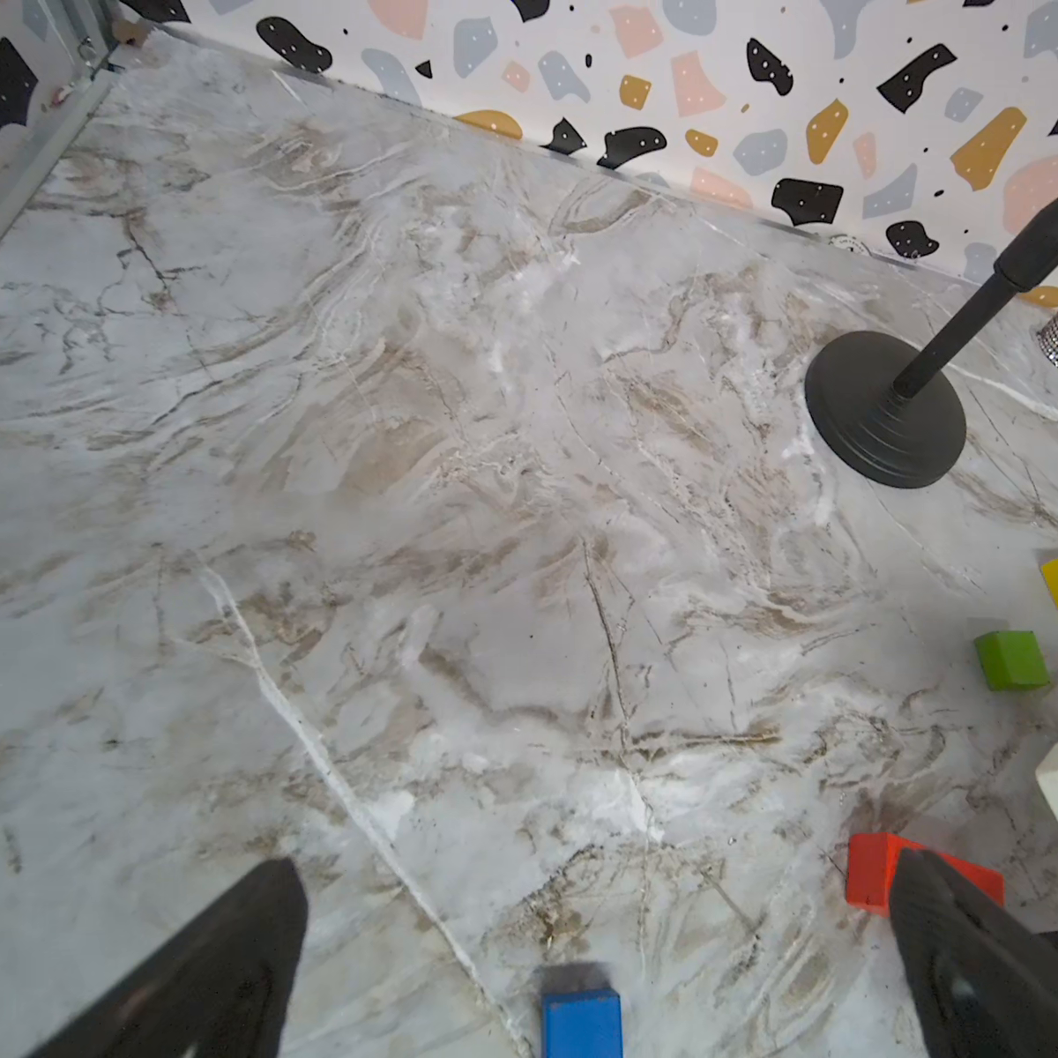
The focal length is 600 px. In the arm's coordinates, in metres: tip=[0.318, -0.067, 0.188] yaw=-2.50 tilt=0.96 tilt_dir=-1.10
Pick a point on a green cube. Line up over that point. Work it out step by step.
Green cube: pixel (1010, 659)
Going straight down, the gripper lands at: (495, 891)
Offset right in the image ≈ 0.282 m
Offset up in the image ≈ 0.107 m
Image right, in the arm's axes = (cos(yaw), sin(yaw)) = (cos(-2.50), sin(-2.50)) = (-0.801, -0.598)
Image up, in the arm's axes = (-sin(yaw), cos(yaw)) = (0.598, -0.801)
Move = offset right × image right + offset up × image up = 0.282 × (-0.801, -0.598) + 0.107 × (0.598, -0.801) = (-0.162, -0.254) m
New position = tip + move = (0.318, -0.067) + (-0.162, -0.254) = (0.156, -0.321) m
Length of the move = √((-0.162)² + (-0.254)²) = 0.301 m
Lined up before moving (within 0.02 m)? 0.301 ≥ 0.02, so no
